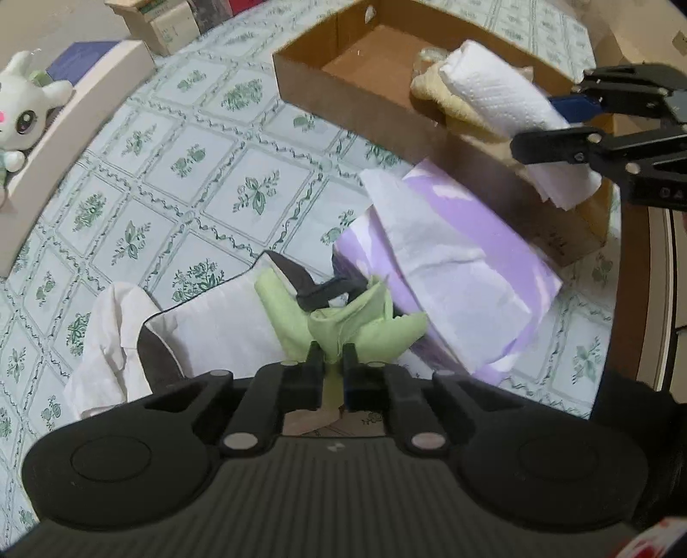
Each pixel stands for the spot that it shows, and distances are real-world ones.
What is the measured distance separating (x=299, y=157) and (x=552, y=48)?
557 millimetres

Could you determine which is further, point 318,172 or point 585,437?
point 318,172

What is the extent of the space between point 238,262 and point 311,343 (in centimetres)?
13.4

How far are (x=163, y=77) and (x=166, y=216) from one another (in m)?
0.22

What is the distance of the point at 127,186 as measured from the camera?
27.4 centimetres

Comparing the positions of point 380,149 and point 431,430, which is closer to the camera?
point 431,430

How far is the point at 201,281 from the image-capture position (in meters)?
0.25

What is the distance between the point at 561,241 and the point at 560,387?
130mm

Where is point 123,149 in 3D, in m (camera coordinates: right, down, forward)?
(-0.242, -0.139, 0.288)

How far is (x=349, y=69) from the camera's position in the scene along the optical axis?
1.035ft

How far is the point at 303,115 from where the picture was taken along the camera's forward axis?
29.7cm

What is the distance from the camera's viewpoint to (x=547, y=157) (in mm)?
132

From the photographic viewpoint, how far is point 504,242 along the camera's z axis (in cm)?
18.3

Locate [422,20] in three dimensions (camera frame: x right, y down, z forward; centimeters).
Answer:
(11.2, -32.4, 30.8)

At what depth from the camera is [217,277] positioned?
24.9cm

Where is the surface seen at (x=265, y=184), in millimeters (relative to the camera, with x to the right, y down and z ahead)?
(-62, -77, 273)

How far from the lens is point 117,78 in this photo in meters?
0.28

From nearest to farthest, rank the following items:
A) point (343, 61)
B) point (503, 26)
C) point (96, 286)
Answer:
point (96, 286) → point (343, 61) → point (503, 26)

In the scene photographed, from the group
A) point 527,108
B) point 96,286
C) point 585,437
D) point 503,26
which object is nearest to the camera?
point 585,437

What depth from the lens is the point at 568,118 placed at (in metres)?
0.14

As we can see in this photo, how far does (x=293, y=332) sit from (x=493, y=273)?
0.12 m

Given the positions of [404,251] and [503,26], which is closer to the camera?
[404,251]

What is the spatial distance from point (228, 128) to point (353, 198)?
0.15m
